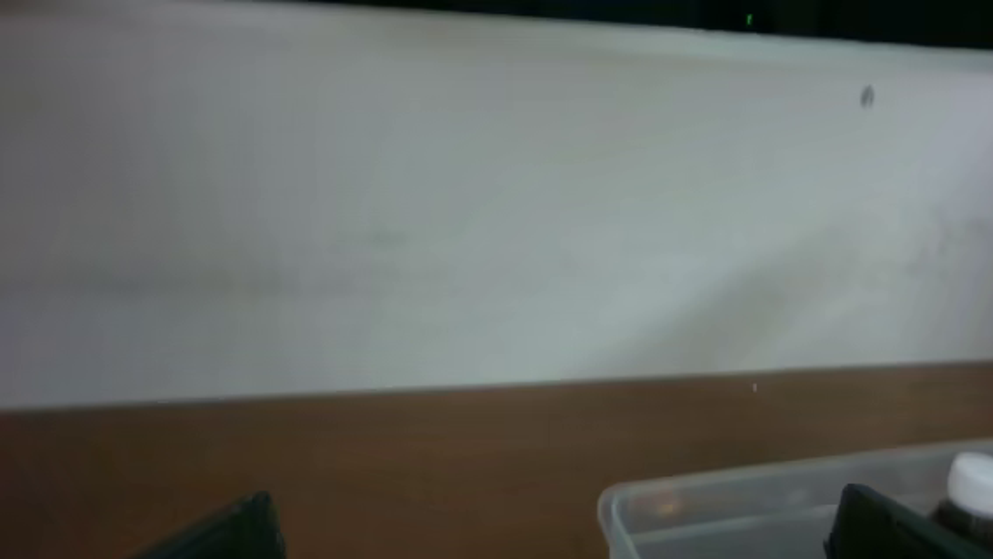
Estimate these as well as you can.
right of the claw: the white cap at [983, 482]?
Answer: Yes.
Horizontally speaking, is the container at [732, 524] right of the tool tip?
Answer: Yes.
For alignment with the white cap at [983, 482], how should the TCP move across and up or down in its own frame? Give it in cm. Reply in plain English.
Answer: To line the gripper up with the white cap at [983, 482] in its own frame, it should move 23.2 centimeters right and 14.6 centimeters down.
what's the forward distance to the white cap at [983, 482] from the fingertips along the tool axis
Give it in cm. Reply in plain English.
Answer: In the gripper's forward direction, the gap from the tips to the white cap at [983, 482] measures 16.8 centimeters.
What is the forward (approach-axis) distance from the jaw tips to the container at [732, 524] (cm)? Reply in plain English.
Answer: Depth-wise, along the approach, the container at [732, 524] lies in front of the fingers by 17.8 centimeters.
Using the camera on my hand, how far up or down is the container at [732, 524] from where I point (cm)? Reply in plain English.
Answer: In the end effector frame, the vertical misalignment between the approach axis and the container at [732, 524] is 18.7 centimeters down.
